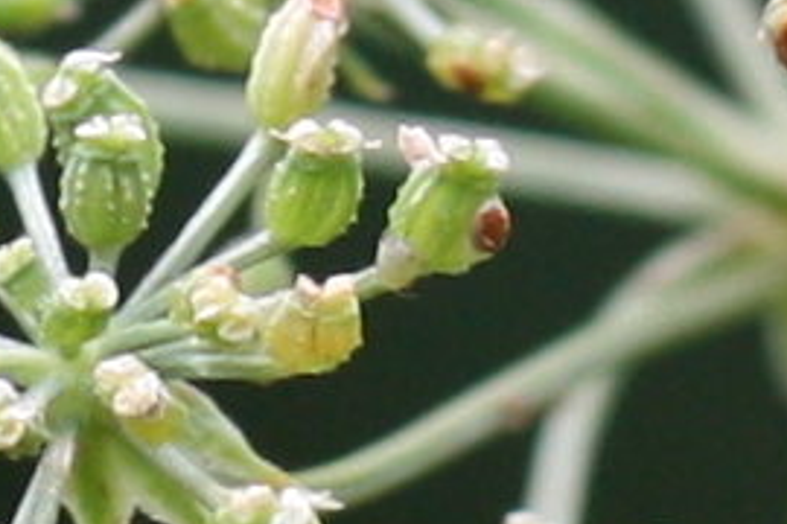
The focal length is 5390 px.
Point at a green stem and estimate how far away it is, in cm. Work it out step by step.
Pixel: (552, 374)
Opposite edges: (307, 484), (773, 263)
Span in the image = sqrt((773 - 307)**2 + (484 - 263)**2) = 516 px
Physical span ~ 1.2 cm
Distance = focal length * physical span / span in the image = 5390 * 1.2 / 516 = 12.5 cm
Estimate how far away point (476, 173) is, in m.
0.097
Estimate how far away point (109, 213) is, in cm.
9.8
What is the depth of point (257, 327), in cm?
9.6
